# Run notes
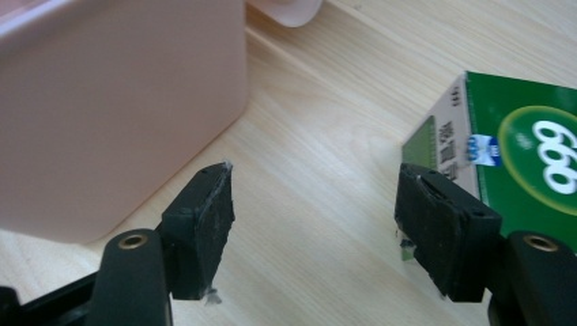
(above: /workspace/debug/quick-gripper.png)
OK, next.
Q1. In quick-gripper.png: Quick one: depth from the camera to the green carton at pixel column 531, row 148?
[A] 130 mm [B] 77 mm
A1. A

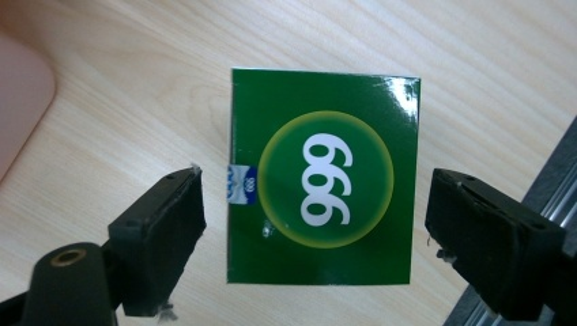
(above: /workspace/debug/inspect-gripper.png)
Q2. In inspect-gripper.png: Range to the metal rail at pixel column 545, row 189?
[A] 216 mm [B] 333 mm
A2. A

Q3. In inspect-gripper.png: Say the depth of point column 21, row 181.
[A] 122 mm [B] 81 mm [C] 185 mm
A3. C

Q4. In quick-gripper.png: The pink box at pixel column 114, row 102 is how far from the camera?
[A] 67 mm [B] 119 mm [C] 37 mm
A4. B

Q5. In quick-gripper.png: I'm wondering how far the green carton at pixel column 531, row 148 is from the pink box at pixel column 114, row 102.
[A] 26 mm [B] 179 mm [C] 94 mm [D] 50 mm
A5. B

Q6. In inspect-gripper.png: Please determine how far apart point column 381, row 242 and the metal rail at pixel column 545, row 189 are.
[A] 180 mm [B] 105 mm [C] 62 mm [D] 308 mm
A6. A

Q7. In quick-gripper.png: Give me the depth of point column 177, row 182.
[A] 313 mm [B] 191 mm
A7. B

